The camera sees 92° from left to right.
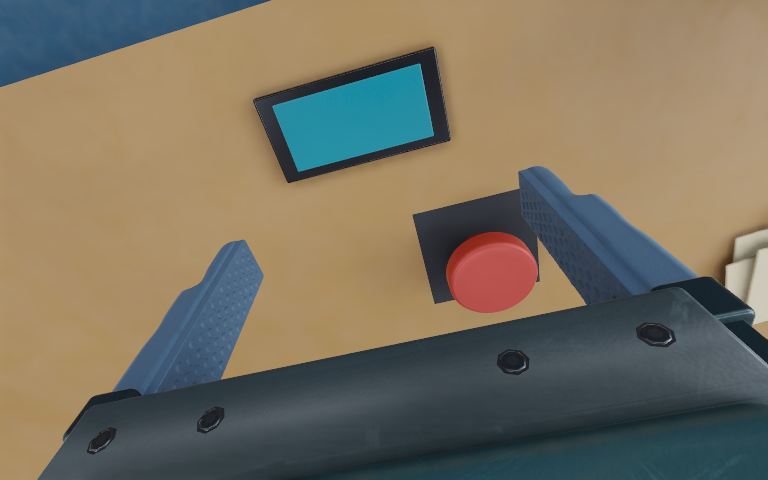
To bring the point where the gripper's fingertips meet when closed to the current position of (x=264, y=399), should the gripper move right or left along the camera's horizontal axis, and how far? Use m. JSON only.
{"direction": "left", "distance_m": 0.019}

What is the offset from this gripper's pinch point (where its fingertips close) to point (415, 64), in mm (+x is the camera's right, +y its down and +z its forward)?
(24, -121, 117)

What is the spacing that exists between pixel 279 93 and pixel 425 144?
117 millimetres

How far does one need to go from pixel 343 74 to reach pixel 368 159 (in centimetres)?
6.6

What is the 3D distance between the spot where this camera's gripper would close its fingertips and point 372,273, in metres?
0.225

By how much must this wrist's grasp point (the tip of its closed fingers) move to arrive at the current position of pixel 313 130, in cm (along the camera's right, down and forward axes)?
(-5.4, -8.0, 13.9)

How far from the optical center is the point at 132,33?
3.297 feet

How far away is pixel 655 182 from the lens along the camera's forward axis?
13.04 inches

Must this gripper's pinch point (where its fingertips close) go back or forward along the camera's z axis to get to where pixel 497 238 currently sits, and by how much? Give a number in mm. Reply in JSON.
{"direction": "forward", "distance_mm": 155}

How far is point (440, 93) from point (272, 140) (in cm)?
13.5

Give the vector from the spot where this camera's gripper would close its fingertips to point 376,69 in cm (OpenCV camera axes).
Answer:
(-0.5, -11.8, 11.8)

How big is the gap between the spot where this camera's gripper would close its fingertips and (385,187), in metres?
0.179

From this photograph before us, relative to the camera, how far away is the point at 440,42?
270mm

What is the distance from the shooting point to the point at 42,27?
0.992 m

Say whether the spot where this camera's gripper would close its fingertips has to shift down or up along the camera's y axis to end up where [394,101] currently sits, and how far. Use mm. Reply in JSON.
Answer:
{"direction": "up", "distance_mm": 99}

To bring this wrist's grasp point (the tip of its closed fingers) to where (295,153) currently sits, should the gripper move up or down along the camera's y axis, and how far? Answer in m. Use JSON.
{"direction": "up", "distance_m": 0.064}

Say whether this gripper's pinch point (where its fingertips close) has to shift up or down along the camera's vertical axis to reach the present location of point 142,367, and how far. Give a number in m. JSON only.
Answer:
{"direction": "down", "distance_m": 0.039}

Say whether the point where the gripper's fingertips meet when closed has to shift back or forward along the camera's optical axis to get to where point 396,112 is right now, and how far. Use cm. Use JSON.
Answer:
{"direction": "forward", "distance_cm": 13.4}

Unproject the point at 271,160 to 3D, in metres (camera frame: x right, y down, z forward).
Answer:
(-0.094, -0.066, 0.312)

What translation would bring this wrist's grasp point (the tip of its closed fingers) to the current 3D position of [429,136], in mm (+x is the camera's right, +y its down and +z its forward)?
(37, -77, 144)
